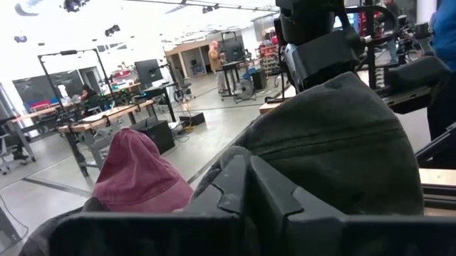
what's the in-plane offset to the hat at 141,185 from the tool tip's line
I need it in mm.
left: 166 / down: 176

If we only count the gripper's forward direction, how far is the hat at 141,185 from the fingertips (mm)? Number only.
250

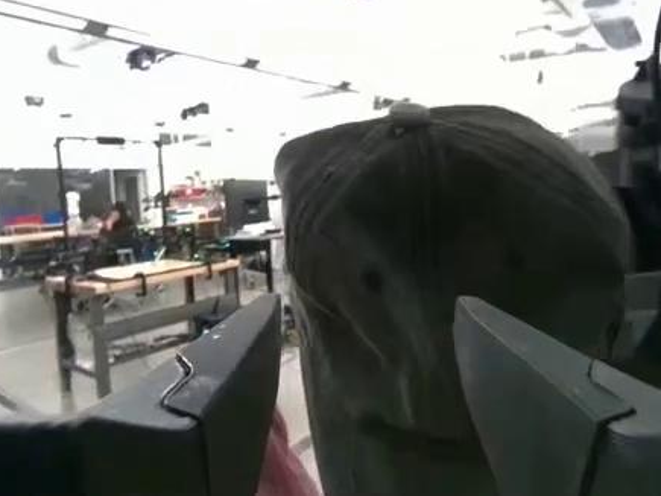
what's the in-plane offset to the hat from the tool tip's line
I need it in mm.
right: 28 / up: 8

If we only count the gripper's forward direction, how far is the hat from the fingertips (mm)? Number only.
64

